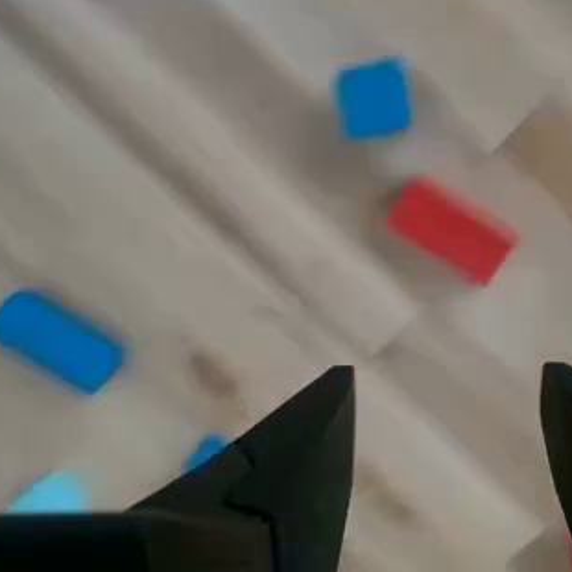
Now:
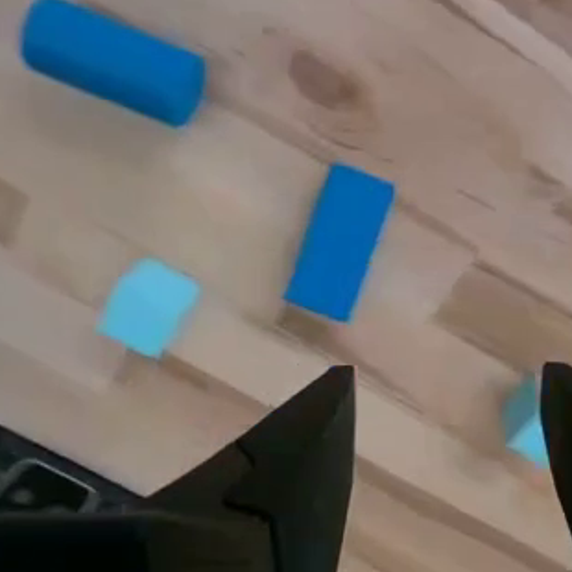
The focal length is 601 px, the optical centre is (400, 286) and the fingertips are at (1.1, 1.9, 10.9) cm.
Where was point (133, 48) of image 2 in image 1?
[70, 341]
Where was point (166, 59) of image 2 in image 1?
[92, 353]
